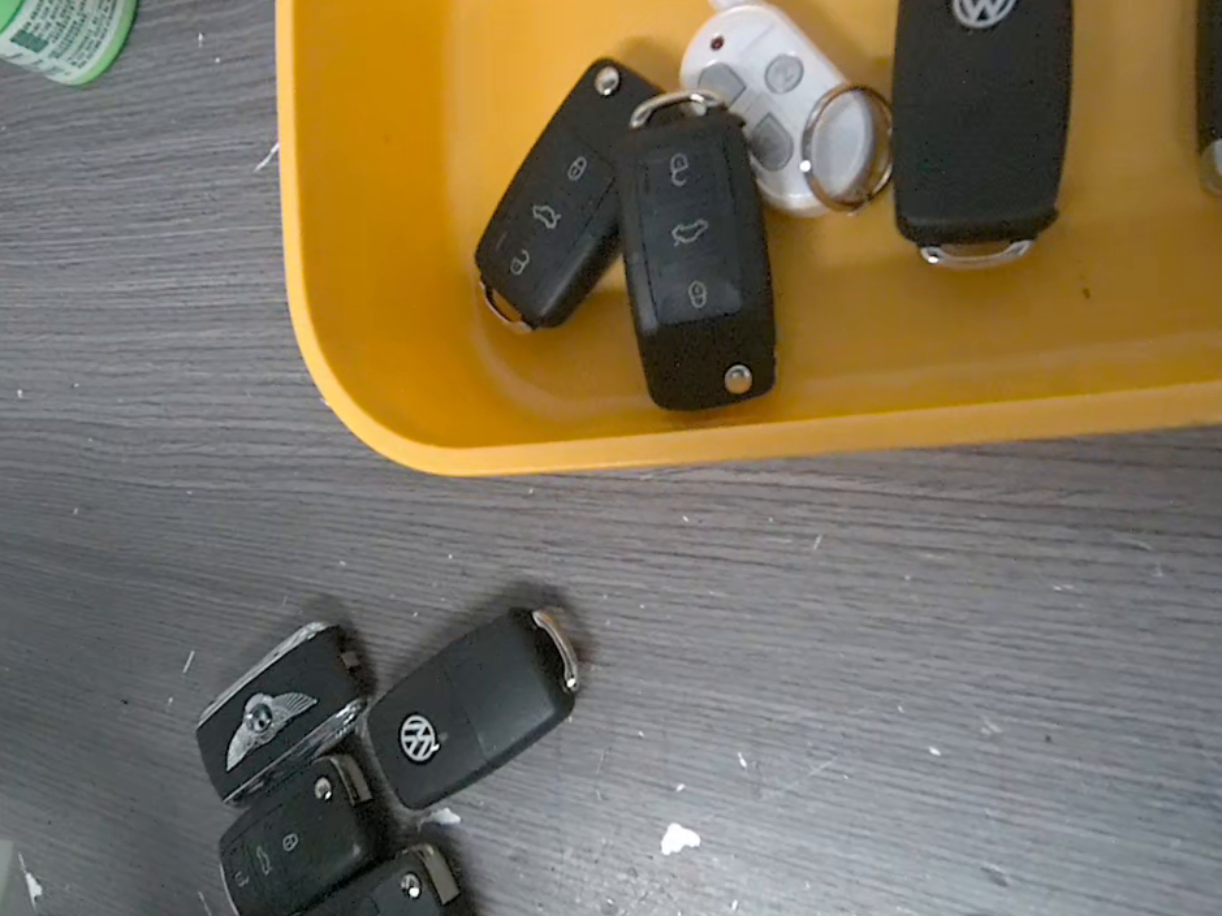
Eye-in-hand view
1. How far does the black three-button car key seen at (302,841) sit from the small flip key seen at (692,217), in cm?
20.9 centimeters
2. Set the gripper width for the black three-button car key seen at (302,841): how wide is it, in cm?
3.6 centimeters
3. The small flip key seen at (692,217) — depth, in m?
0.203 meters
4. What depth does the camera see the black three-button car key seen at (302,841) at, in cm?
27.4 centimeters
